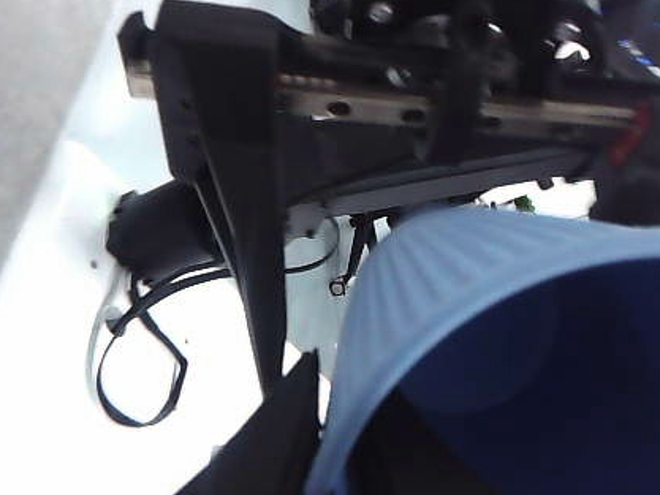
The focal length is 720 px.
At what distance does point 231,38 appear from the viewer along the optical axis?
15.1 centimetres

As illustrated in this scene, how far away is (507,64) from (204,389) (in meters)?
0.39

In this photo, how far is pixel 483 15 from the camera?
0.16 metres

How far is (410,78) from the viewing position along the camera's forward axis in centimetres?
16.4

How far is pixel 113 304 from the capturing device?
45.1 centimetres

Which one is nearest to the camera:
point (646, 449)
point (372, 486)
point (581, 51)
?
point (372, 486)

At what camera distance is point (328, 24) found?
178mm

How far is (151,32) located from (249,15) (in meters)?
0.02

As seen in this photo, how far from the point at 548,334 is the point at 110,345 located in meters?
0.31

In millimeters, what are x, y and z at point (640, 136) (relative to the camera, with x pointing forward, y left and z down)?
(184, -80, -29)

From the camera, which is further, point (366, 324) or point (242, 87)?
point (242, 87)

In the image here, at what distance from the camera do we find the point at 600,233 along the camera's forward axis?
0.09m

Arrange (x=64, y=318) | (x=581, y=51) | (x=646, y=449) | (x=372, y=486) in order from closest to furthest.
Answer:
(x=372, y=486)
(x=646, y=449)
(x=581, y=51)
(x=64, y=318)

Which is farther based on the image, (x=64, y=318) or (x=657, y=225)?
(x=64, y=318)

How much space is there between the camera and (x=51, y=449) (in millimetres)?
371

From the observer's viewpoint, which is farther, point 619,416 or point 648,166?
point 648,166

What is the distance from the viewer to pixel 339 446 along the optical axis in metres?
0.09

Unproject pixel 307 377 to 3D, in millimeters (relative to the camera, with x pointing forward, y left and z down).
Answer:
(117, 4, 21)

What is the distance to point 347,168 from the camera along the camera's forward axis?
1.314 feet

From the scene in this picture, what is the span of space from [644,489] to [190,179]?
0.12 meters

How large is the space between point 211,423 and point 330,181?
204mm

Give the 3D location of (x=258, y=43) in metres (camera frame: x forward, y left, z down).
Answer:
(0.151, 0.015, -0.044)

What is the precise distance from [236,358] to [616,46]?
0.43 metres
